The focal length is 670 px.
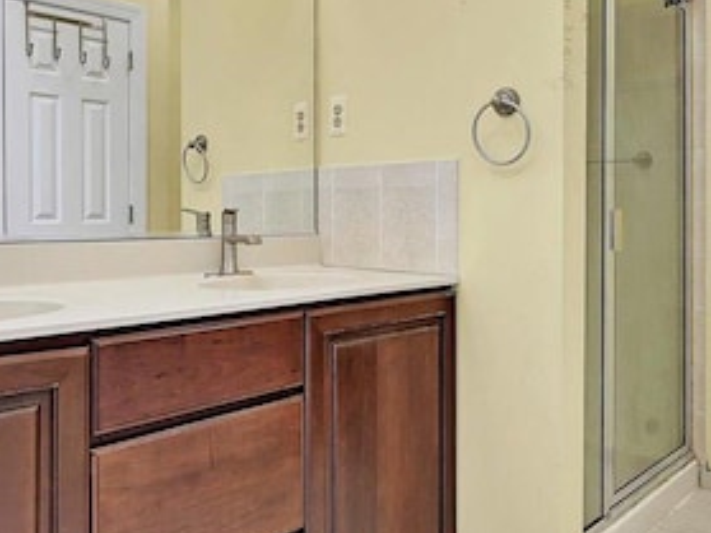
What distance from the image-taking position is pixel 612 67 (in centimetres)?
202

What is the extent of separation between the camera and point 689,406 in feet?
8.59

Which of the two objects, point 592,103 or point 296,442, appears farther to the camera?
point 592,103

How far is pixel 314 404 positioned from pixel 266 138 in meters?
0.95

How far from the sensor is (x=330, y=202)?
2.07 metres

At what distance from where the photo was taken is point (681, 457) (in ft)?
8.46

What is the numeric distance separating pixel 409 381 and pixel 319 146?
0.83m

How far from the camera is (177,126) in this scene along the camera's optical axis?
1.85 m

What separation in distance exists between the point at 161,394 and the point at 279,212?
100cm

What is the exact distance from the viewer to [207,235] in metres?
1.91

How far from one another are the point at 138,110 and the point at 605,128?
4.39 ft

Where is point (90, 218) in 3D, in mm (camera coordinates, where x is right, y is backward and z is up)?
(-664, -1670, 127)

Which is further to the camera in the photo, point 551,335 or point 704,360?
point 704,360

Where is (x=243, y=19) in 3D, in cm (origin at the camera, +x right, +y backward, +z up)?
(-34, -199, 76)

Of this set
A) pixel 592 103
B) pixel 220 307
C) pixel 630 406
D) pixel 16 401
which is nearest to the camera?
pixel 16 401

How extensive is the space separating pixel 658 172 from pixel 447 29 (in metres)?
1.10

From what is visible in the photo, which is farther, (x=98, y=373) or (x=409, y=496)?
(x=409, y=496)

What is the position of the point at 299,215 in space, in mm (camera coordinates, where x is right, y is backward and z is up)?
(-177, -2098, 167)

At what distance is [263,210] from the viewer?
6.71 ft

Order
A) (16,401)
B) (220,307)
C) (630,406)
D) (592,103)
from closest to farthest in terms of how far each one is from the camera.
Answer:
(16,401)
(220,307)
(592,103)
(630,406)

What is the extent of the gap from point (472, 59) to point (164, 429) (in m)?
1.13

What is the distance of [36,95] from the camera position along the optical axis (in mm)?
1559

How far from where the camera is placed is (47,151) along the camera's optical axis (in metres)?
1.59
